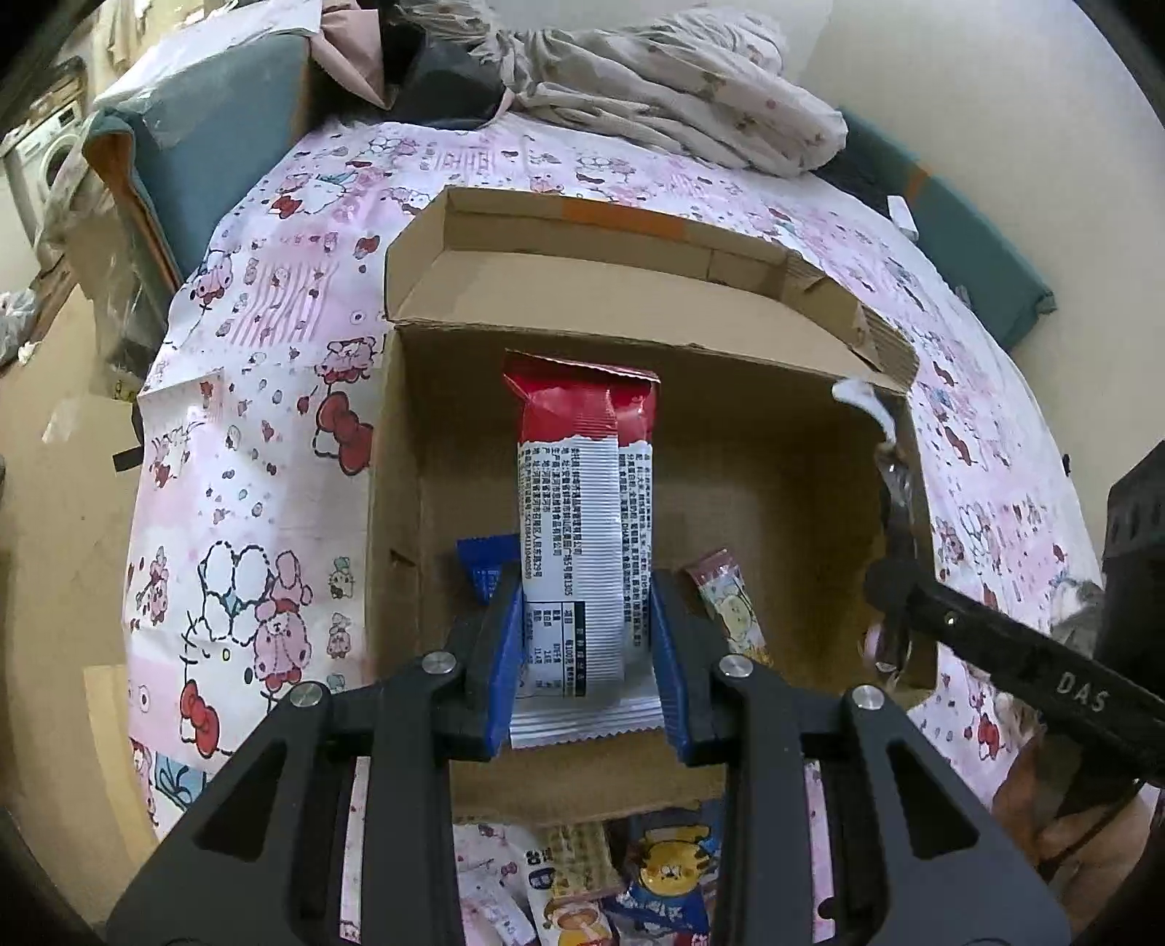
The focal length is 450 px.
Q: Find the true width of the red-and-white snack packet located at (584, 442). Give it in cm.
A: Roughly 3.3 centimeters.
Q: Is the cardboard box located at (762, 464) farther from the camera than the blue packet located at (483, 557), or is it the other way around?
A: The cardboard box is further.
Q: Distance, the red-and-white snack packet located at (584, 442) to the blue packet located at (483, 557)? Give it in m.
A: I get 0.126 meters.
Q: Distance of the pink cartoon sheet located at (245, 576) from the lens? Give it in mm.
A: The depth is 205 millimeters.
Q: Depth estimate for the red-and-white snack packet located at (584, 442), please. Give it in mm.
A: That's 115 millimeters.
